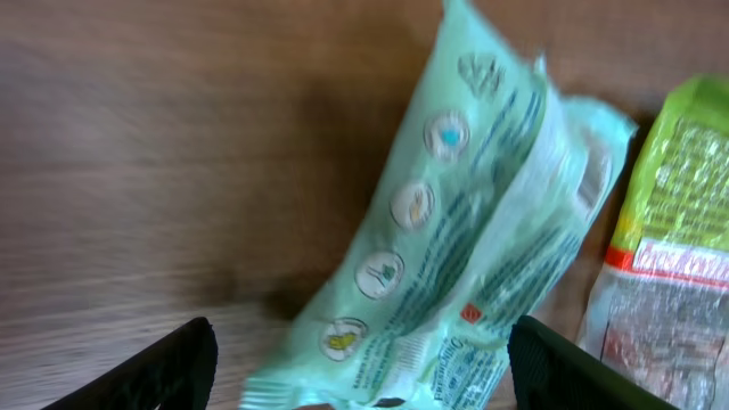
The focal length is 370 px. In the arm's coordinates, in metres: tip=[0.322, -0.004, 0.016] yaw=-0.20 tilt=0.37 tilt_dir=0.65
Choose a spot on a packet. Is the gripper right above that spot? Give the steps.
Packet: at (654, 330)
Going straight down, the gripper lands at: (338, 287)
Gap right in the image ≈ 0.123 m
Gap up in the image ≈ -0.022 m
Image right, in the arm's axes = (cos(yaw), sin(yaw)) = (cos(-0.20), sin(-0.20)) = (0.980, -0.199)
Image up, in the arm's axes = (-sin(yaw), cos(yaw)) = (0.199, 0.980)
Move = gap right × image right + gap up × image up = 0.123 × (0.980, -0.199) + (-0.022) × (0.199, 0.980) = (0.116, -0.046) m
Goal = tip + move = (0.322, -0.004) + (0.116, -0.046) = (0.438, -0.050) m
Length of the move = √(0.116² + (-0.046)²) = 0.125 m
Lined up (within 0.02 m)? 0.125 ≥ 0.02, so no
